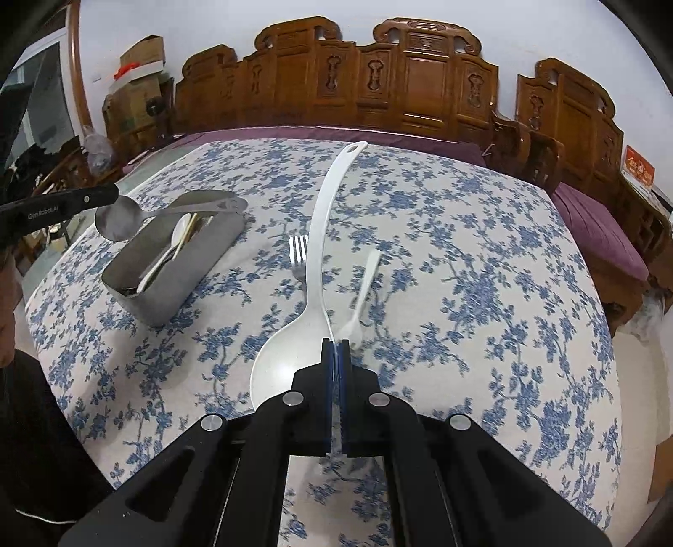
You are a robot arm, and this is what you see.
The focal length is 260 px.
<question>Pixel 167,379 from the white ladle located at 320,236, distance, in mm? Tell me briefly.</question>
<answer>Looks like 213 mm.</answer>
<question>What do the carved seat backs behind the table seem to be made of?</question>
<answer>Brown wood</answer>
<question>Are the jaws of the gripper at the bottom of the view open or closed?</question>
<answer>The gripper's jaws are closed or very nearly closed.</answer>
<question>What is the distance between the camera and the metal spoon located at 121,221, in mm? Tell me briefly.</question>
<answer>Maybe 166 mm.</answer>
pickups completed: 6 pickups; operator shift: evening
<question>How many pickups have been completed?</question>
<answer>6 pickups have been completed.</answer>
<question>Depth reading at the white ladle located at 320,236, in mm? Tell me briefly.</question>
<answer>Approximately 126 mm.</answer>
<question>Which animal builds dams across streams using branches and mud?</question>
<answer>The beaver</answer>
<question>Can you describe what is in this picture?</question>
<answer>A black gripper reaches over a table covered in a blue and white floral cloth, with a large white ladle, a fork, a small white utensil and a grey container of utensils on it, and carved seats behind.</answer>
